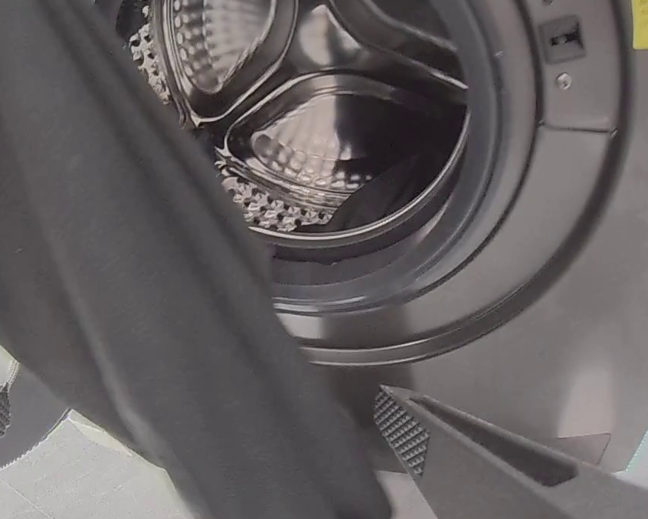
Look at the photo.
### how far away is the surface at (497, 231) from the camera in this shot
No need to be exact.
10 inches

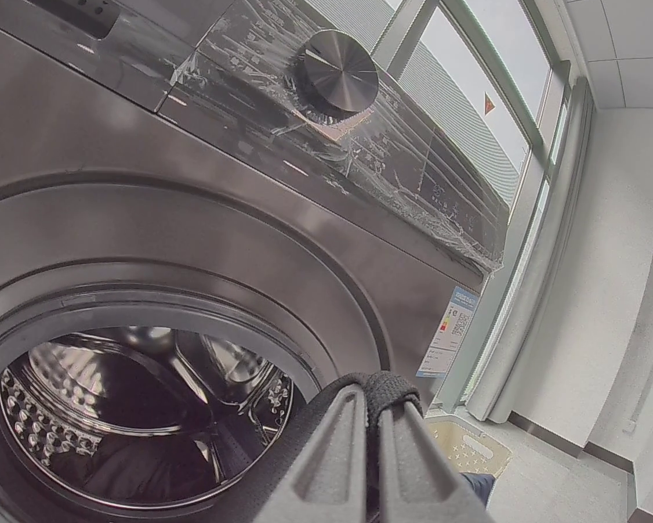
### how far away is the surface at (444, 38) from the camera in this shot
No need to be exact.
44 inches

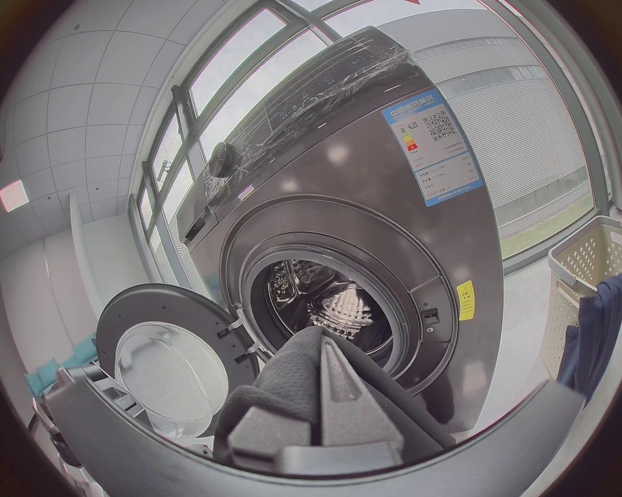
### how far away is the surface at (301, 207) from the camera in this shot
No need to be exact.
8 inches

